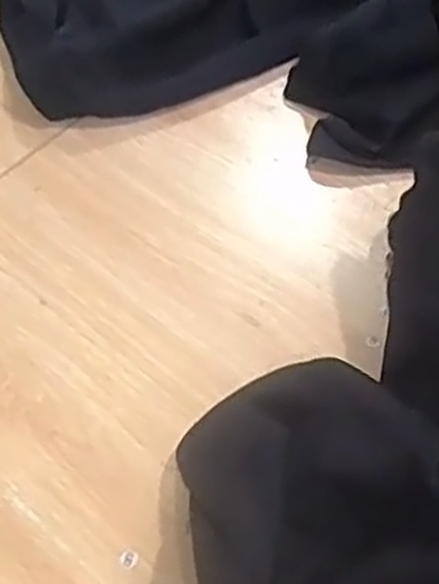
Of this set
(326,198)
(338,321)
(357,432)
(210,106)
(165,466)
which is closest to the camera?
(357,432)

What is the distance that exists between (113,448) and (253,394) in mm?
95

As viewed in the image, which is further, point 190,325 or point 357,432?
point 190,325

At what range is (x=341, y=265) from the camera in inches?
23.65

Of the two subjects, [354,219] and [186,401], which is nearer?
[186,401]

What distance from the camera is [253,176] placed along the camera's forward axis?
2.149ft

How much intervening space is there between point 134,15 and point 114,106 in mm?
77

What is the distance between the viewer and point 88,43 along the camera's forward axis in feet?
2.273

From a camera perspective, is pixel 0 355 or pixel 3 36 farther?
pixel 3 36

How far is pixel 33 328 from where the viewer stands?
0.588 metres

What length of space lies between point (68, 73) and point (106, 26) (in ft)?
0.164

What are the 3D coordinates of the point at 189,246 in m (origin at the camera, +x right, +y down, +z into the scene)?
(-0.022, -0.033, 0.622)

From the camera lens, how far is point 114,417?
54.4 centimetres

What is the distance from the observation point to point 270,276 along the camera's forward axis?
600 millimetres

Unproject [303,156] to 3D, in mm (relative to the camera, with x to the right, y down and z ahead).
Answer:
(67, -107, 666)

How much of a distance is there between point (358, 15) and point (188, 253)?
0.266m

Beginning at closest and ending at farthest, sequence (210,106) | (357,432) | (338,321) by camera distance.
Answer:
(357,432) → (338,321) → (210,106)

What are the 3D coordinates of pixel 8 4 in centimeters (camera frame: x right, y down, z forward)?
(-18.8, -25.6, 75.8)

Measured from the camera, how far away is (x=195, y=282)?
0.603 meters

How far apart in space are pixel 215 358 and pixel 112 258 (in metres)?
0.114

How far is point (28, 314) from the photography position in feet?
1.949

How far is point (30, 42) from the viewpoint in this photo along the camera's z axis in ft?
2.375

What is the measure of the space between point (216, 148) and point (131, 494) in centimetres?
29.3
